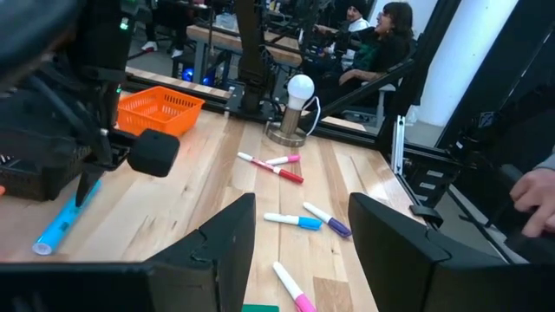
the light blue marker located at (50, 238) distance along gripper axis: 14.1cm.
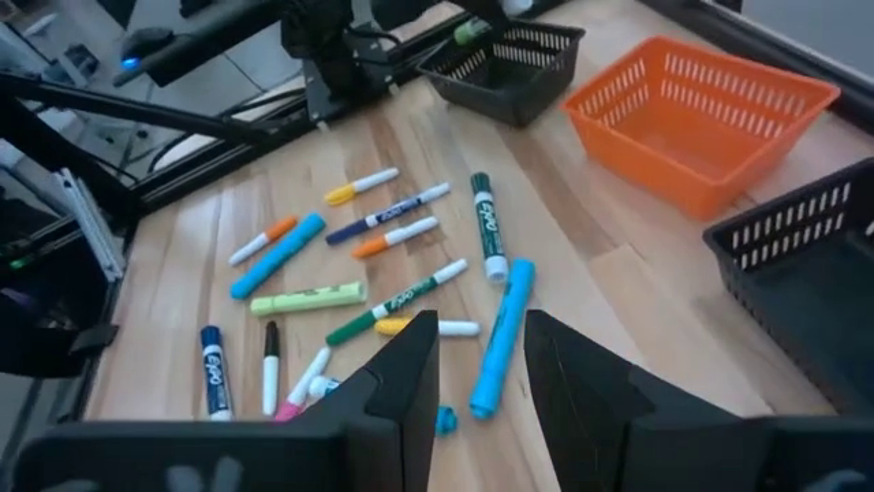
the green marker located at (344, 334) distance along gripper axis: 22.9cm.
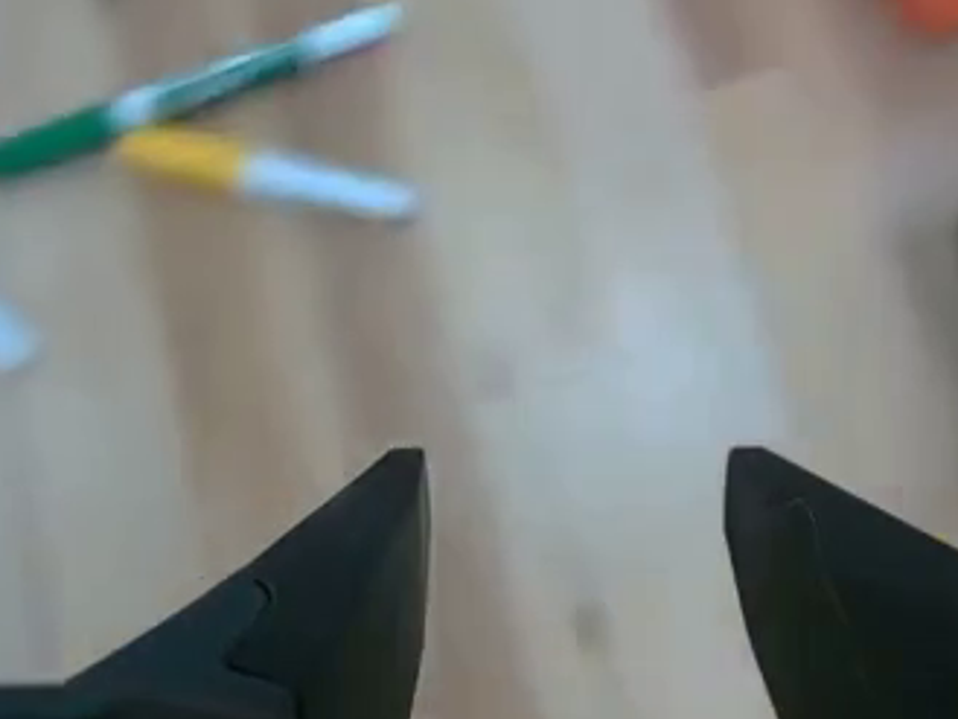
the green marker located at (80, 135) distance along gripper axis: 18.7cm.
